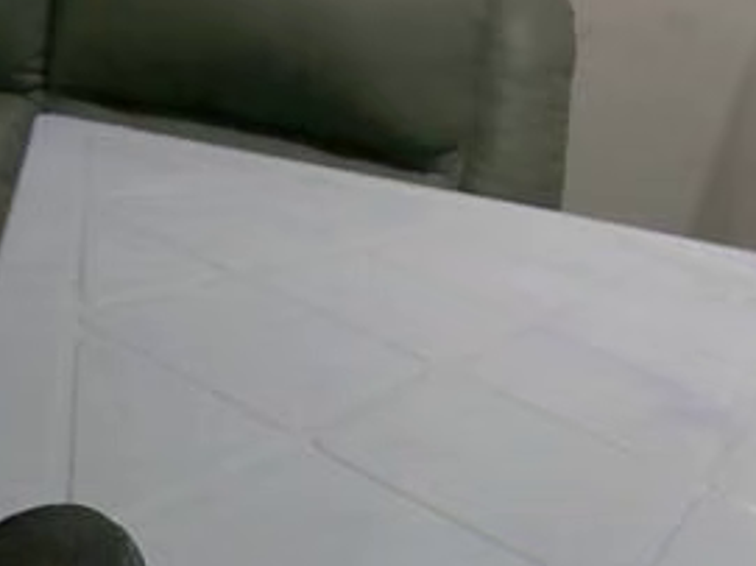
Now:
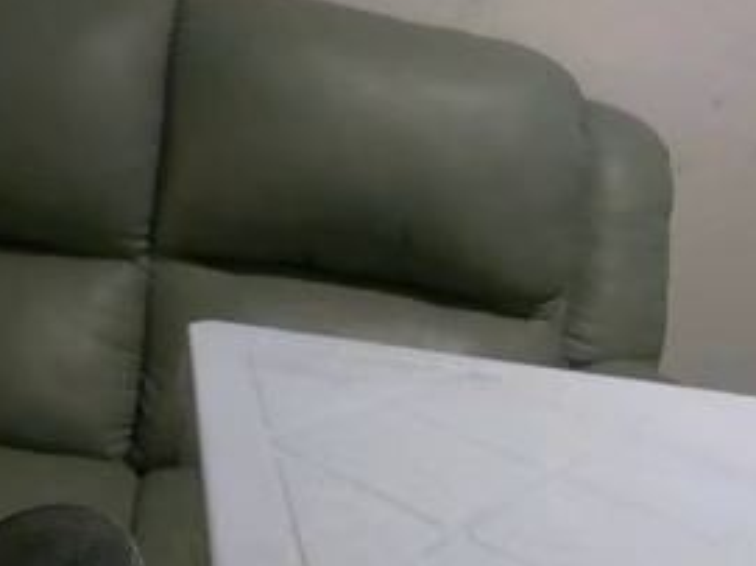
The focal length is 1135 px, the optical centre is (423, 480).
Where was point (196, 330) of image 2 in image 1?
[37, 125]
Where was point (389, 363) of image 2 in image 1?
[233, 170]
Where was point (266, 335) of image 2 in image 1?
[114, 138]
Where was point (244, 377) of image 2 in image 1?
[79, 167]
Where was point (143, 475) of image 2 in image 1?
hidden
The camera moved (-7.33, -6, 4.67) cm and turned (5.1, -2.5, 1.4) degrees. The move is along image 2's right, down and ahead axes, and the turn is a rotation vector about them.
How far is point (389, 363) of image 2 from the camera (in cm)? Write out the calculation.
Match in image 1: (233, 170)
Lens distortion: small
With the camera's turn undone = (233, 170) rotated by (-5.1, 2.5, -1.4) degrees = (281, 282)
Disparity in x = 281 − 389 = -108 px
Pixels from centre = 281 − 423 = -142 px
Depth = (focal length × move right − pixels from centre × move ahead) ÷ disparity = (1135 × (-7.33) − (-142) × 4.67) ÷ (-108) = (-8319.55 − (-663.14)) ÷ (-108) = -7656.41 ÷ (-108) = 70.9 cm
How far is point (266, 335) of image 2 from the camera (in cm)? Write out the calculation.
Match in image 1: (114, 138)
Lens distortion: small
With the camera's turn undone = (114, 138) rotated by (-5.1, 2.5, -1.4) degrees = (166, 255)
Disparity in x = 166 − 266 = -100 px
Pixels from centre = 166 − 423 = -257 px
Depth = (focal length × move right − pixels from centre × move ahead) ÷ disparity = (1135 × (-7.33) − (-257) × 4.67) ÷ (-100) = (-8319.55 − (-1200.19)) ÷ (-100) = -7119.36 ÷ (-100) = 71.2 cm
